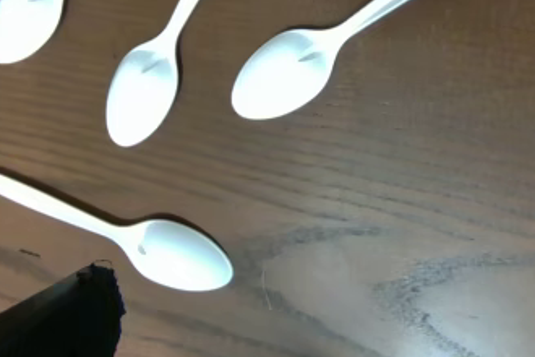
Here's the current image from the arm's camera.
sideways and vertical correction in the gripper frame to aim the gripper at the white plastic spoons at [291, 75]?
2.7 cm left and 3.2 cm down.
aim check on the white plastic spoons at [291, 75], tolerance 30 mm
No.
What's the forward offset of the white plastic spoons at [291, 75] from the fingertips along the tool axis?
18.1 cm.
